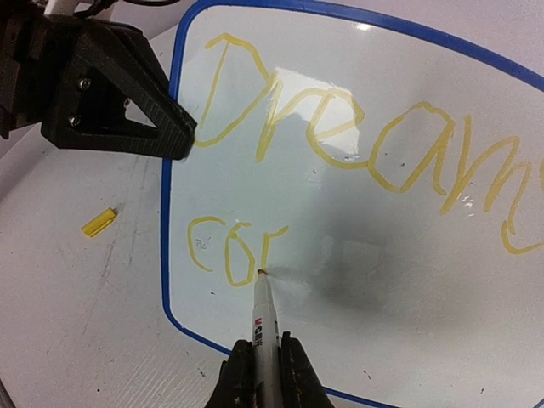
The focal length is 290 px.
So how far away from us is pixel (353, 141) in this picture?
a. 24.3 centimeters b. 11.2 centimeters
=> b
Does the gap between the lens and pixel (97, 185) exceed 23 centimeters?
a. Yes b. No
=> a
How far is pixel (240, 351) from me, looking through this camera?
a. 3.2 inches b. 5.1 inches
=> a
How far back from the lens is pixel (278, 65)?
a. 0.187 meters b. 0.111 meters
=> b
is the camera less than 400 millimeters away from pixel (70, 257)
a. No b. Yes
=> b
